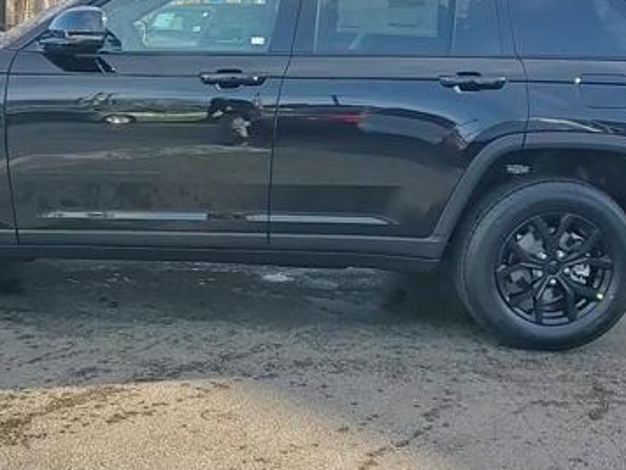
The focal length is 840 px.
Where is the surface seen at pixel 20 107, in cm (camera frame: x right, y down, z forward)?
(-134, -58, 370)

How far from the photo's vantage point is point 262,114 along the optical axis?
3.80 meters

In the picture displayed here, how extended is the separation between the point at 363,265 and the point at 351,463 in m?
1.27

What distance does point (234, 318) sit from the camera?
439 cm

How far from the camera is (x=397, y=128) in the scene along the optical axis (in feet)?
12.7

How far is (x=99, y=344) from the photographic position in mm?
3888

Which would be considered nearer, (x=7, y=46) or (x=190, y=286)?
(x=7, y=46)

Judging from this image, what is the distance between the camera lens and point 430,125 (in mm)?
3880

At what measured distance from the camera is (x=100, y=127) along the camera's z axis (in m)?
3.74

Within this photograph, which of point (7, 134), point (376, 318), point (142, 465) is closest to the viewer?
point (142, 465)

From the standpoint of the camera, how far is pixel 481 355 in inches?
163

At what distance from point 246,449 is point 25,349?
1.30 metres

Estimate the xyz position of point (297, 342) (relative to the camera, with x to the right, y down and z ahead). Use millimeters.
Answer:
(-81, 518, 4112)

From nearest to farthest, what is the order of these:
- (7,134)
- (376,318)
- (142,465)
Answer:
(142,465) < (7,134) < (376,318)

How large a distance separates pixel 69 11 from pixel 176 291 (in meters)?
1.78

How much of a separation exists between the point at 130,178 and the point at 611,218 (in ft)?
7.37

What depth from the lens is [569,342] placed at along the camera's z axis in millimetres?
4233

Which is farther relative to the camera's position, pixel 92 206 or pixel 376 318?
pixel 376 318

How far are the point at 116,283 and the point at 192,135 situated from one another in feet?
4.52

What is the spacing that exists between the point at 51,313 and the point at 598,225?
272 cm

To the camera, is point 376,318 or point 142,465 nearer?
point 142,465

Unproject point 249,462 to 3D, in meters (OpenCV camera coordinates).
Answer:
(-0.22, 0.79, 2.99)

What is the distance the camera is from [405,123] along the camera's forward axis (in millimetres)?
3861
